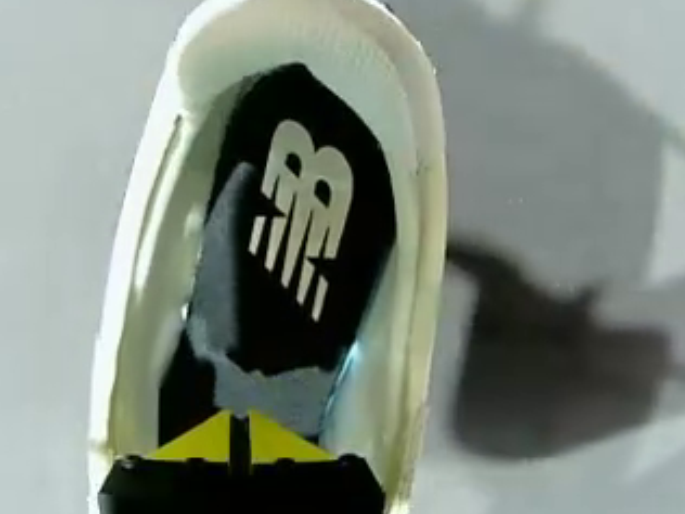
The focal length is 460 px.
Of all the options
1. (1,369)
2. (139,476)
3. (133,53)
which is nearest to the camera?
(139,476)

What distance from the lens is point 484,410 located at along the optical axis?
0.685ft

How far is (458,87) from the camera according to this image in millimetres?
178

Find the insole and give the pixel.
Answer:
(289, 239)

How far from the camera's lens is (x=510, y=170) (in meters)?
0.19

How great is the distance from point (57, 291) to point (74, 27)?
0.405 ft

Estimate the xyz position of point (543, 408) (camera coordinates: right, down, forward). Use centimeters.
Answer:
(10.6, 7.7, 21.2)

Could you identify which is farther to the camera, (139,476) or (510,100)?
(510,100)

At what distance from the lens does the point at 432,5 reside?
0.557 ft

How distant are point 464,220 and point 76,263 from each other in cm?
17.1

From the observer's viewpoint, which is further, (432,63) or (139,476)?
(432,63)

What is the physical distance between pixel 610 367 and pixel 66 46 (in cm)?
30.9

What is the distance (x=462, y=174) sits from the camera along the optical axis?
185 millimetres

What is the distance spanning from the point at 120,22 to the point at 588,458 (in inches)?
12.97

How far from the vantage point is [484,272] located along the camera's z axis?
194 mm

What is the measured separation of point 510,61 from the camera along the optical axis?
177mm

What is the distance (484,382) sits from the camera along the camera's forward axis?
0.674 feet

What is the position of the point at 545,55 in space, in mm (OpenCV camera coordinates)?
(94, -87, 177)
